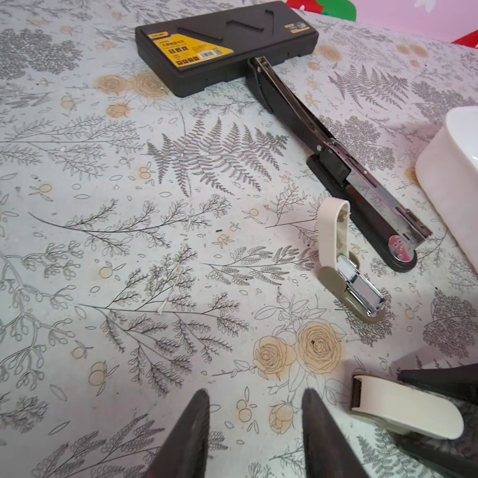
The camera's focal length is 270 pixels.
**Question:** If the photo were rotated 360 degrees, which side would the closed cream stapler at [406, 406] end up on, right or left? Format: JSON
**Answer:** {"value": "right"}

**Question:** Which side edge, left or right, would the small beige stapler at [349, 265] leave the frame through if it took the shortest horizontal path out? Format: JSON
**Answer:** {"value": "right"}

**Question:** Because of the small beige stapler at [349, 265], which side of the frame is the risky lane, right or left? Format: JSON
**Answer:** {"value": "right"}

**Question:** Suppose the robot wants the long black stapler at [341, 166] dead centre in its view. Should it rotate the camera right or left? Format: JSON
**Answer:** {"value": "right"}

